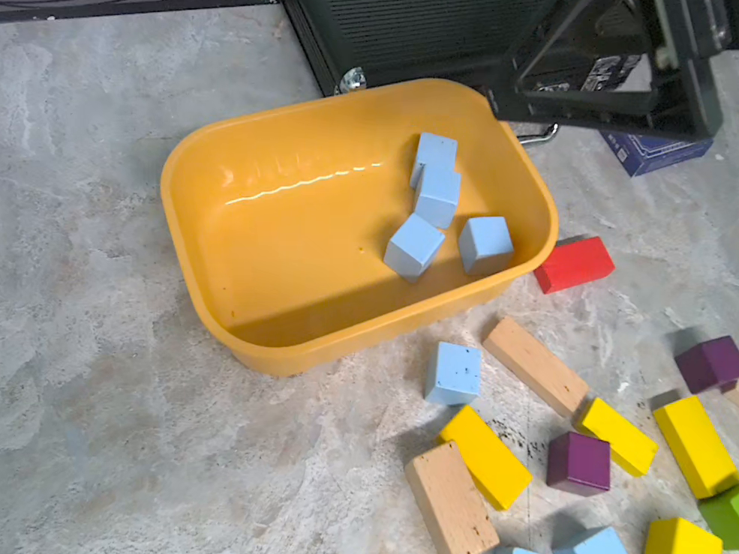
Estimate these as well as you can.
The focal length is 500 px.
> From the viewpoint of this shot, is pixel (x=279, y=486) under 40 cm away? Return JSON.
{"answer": true}
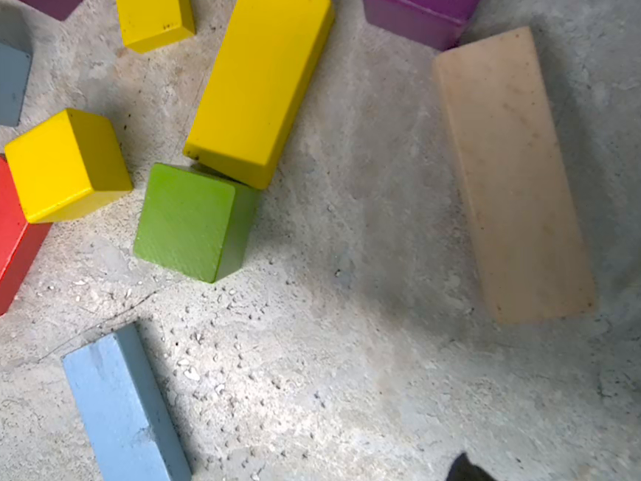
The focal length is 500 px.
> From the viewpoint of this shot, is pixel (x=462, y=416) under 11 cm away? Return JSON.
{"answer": false}
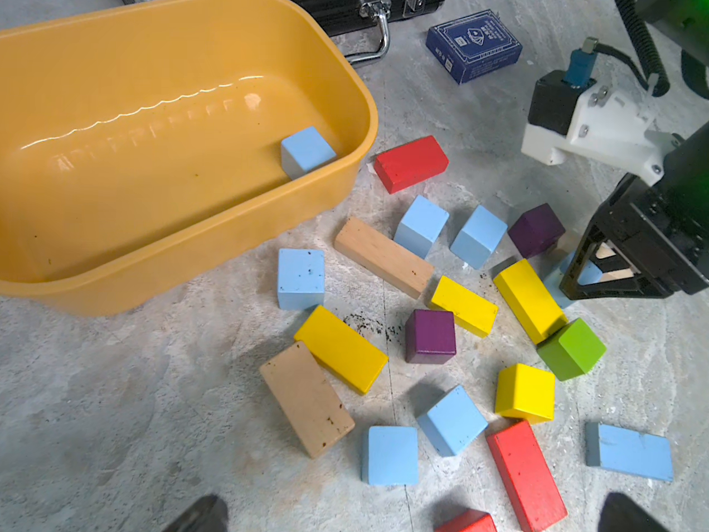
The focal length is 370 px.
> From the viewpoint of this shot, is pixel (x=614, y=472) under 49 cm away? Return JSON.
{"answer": true}
